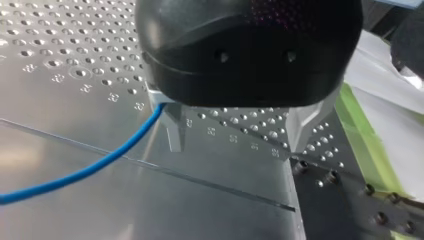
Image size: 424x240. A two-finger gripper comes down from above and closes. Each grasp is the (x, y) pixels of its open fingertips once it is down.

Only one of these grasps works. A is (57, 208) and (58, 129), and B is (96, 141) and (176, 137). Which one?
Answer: B

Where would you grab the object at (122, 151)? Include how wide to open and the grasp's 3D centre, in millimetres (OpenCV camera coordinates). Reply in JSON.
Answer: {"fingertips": [[136, 110], [139, 183]], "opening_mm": 54, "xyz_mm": [-43, 7, 167]}

